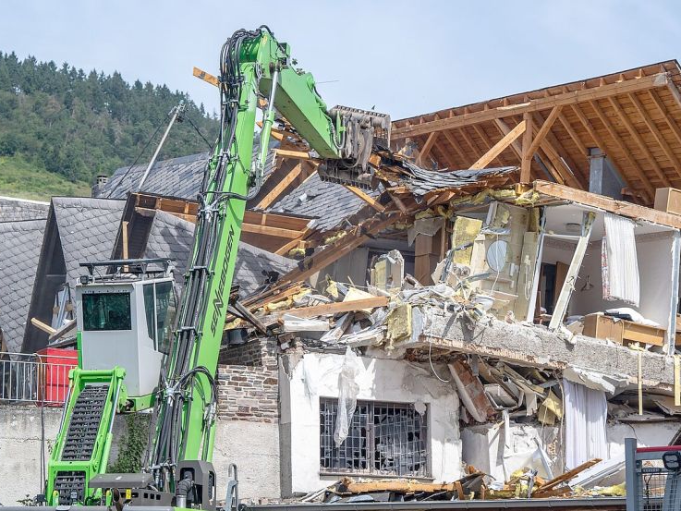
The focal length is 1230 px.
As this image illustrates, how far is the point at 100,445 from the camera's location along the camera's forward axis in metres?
15.0

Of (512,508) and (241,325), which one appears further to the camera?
(241,325)

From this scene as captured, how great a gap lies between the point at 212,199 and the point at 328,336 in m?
5.48

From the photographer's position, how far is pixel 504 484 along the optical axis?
20.5 metres

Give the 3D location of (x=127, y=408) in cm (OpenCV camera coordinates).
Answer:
(-277, 199, 1608)

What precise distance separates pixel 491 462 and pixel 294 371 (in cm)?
399

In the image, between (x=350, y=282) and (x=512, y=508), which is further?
(x=350, y=282)

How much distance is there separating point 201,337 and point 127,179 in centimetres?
2295

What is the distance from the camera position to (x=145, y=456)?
1597 centimetres

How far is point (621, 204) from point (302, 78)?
7.27 metres

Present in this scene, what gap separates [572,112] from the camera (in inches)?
974

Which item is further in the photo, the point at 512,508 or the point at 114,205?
the point at 114,205

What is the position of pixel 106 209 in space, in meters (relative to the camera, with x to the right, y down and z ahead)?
(-5.21, -1.03, 27.62)

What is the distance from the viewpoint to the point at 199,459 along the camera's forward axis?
52.7 feet

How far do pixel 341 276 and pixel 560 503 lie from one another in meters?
10.9

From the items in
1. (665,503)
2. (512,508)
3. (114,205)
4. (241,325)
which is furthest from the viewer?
(114,205)

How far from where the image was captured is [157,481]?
1511cm

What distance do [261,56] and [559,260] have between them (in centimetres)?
1070

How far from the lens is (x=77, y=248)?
2598cm

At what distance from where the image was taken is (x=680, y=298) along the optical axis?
27.7 m

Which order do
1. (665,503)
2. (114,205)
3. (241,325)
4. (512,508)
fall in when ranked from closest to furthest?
(665,503)
(512,508)
(241,325)
(114,205)

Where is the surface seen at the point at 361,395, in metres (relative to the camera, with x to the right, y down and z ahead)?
(0.37, 2.43, 21.51)

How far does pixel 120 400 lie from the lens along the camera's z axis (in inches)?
624
